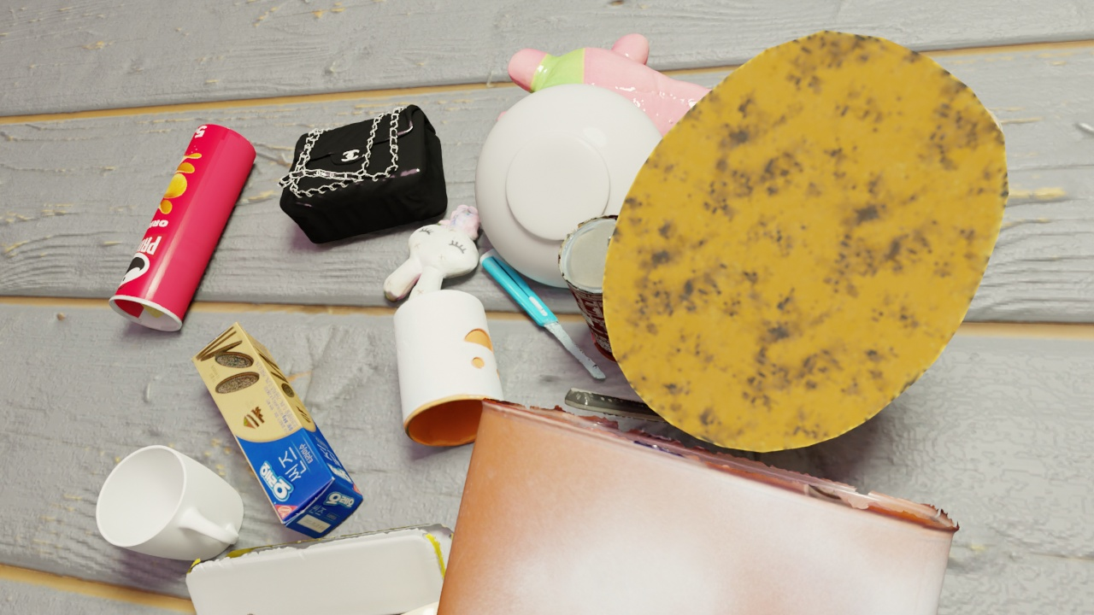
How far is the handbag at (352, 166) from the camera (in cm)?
77.8
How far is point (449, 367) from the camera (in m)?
0.610
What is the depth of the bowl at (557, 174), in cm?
66.3
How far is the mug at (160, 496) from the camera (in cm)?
64.5
